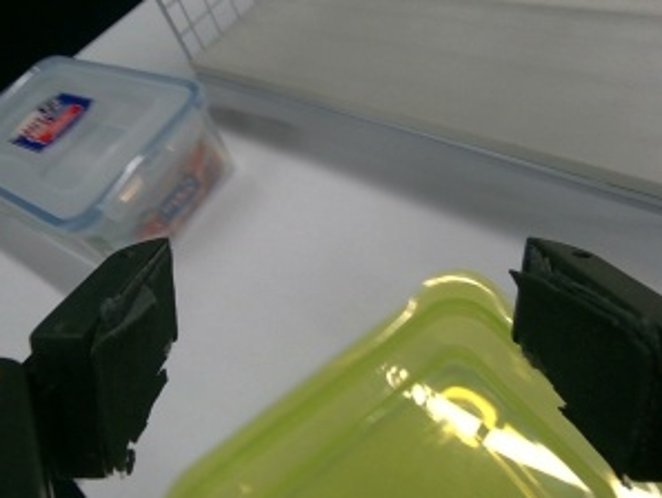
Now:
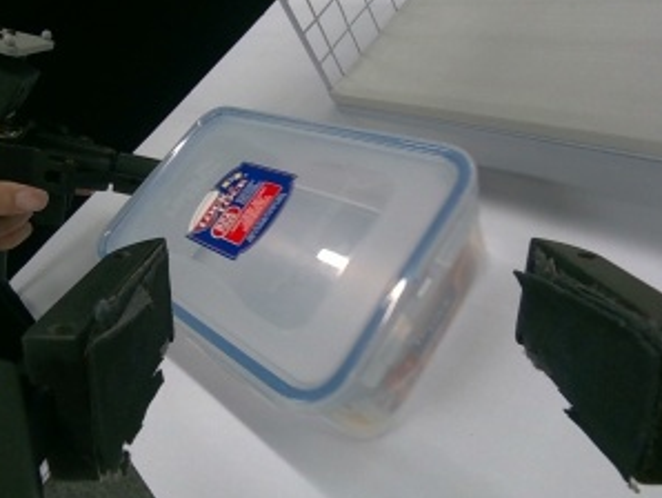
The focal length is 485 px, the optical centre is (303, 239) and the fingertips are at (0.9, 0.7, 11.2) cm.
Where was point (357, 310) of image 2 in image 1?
[109, 174]
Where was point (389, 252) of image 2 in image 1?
[138, 141]
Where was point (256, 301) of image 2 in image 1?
[46, 176]
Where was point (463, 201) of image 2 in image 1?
[190, 112]
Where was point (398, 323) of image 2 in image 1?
[136, 182]
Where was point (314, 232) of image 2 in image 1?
[96, 133]
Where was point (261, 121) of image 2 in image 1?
[82, 66]
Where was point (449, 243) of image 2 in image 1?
[177, 137]
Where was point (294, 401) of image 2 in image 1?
[60, 227]
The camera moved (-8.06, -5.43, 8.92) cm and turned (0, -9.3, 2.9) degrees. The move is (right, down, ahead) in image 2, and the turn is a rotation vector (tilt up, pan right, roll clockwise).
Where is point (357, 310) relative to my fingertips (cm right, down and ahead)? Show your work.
In image 1: (109, 174)
Lens distortion: small
Corrected for the turn = (109, 174) rotated by (0, 9.3, -2.9) degrees = (193, 185)
Parallax in x = 193 − 357 = -164 px
Pixels from centre = 193 − 303 = -110 px
Depth = (focal length × move right − pixels from centre × move ahead) ÷ parallax = (485 × (-8.06) − (-110) × 8.92) ÷ (-164) = (-3909.1 − (-981.2)) ÷ (-164) = -2927.9 ÷ (-164) = 17.9 cm
Right of the camera = (x − centre x) × depth ÷ focal length = (357 − 303) × 17.9 ÷ 485 = 2.0 cm
Down from the camera = (y − centre y) × depth ÷ focal length = (310 − 239) × 17.9 ÷ 485 = 2.6 cm
Offset = (right, down, depth) − fingertips = (2.0, 2.6, 17.9) − (0.9, 0.7, 11.2) = (1.1, 1.9, 6.7) cm
Would the fingertips close on that exact spot? no
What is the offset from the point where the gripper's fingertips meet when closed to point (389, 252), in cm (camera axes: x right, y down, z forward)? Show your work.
In image 1: (138, 141)
Lens distortion: small
Corrected for the turn = (138, 141) rotated by (0, 9.3, -2.9) degrees = (217, 151)
Parallax in x = 217 − 389 = -172 px
Pixels from centre = 217 − 303 = -86 px
Depth = (focal length × move right − pixels from centre × move ahead) ÷ parallax = (485 × (-8.06) − (-86) × 8.92) ÷ (-172) = (-3909.1 − (-767.12)) ÷ (-172) = -3141.98 ÷ (-172) = 18.3 cm
Right of the camera = (x − centre x) × depth ÷ focal length = (389 − 303) × 18.3 ÷ 485 = 3.2 cm
Down from the camera = (y − centre y) × depth ÷ focal length = (252 − 239) × 18.3 ÷ 485 = 0.5 cm
Offset = (right, down, depth) − fingertips = (3.2, 0.5, 18.3) − (0.9, 0.7, 11.2) = (2.3, -0.2, 7.1) cm
Would the fingertips close on that exact spot? no
